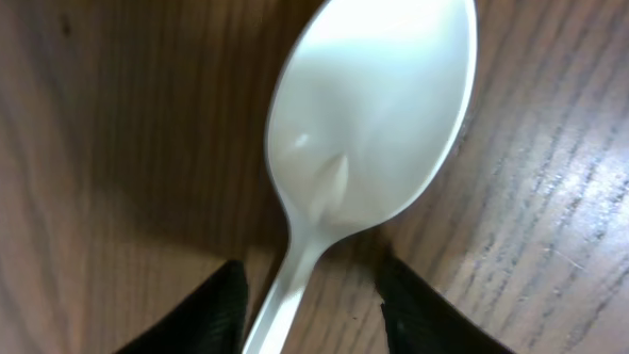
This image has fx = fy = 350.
finger alignment to the white spoon at pixel (371, 97): right by 1.4 cm, up by 5.2 cm
forward fingertip travel left to the white spoon at pixel (371, 97): 0.5 cm
